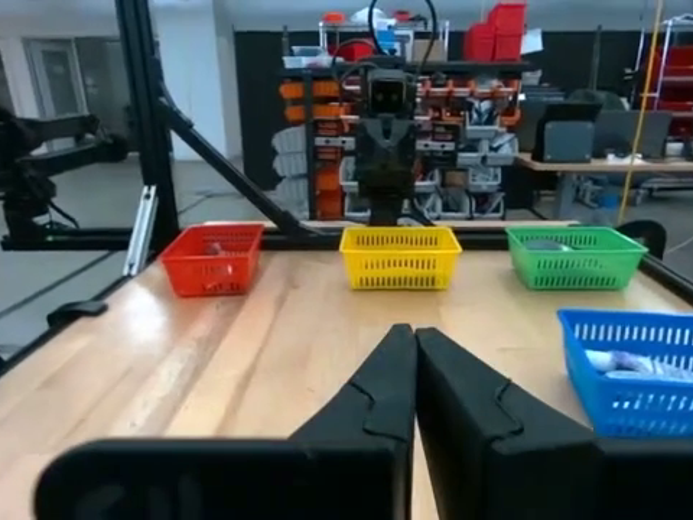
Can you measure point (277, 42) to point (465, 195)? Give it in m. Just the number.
2.10
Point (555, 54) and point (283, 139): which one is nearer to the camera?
point (283, 139)
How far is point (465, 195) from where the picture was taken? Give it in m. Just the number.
2.19
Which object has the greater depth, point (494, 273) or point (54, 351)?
point (494, 273)
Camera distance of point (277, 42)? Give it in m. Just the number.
3.47
